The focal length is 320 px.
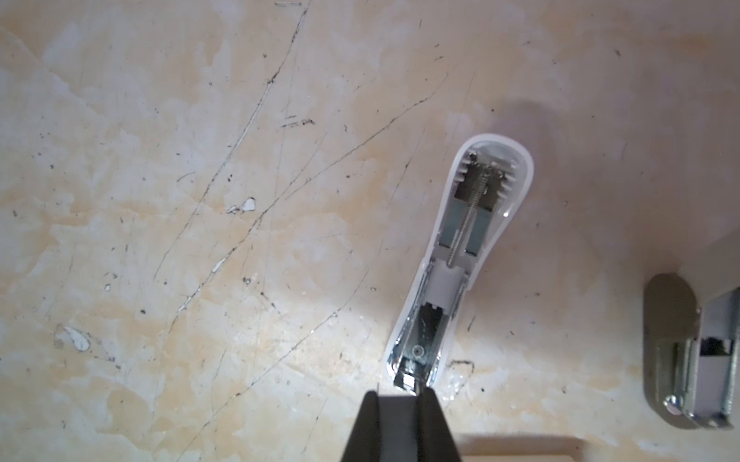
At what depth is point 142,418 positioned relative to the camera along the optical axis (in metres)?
0.178

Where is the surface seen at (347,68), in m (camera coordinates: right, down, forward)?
(-0.010, -0.071, 0.149)

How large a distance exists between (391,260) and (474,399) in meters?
0.075

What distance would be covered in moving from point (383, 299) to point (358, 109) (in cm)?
8.6

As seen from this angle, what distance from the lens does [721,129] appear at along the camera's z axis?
0.123 metres

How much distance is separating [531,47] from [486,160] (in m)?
0.066

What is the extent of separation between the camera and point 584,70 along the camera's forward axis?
13.2cm

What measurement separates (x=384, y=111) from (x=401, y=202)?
41 millimetres

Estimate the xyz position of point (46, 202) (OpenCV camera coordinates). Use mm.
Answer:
(-169, -14, 180)

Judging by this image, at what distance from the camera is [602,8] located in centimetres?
12.9

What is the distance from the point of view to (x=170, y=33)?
0.533 feet

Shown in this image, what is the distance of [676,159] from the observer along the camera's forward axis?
0.127 metres

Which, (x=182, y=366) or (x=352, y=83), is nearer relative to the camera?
(x=352, y=83)

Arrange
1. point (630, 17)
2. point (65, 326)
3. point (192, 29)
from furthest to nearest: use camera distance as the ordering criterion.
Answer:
point (65, 326)
point (192, 29)
point (630, 17)

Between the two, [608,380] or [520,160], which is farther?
[608,380]

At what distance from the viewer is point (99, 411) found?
0.182m

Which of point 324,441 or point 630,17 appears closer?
point 630,17

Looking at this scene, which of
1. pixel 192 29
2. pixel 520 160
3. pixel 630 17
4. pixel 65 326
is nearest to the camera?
pixel 520 160

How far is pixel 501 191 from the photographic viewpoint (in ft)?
0.387

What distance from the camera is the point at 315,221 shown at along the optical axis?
0.156m

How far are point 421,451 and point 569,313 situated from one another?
4.12 inches

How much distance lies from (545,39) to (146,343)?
24.1 centimetres

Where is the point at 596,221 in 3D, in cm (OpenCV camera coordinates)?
(10.3, -0.4, 13.4)
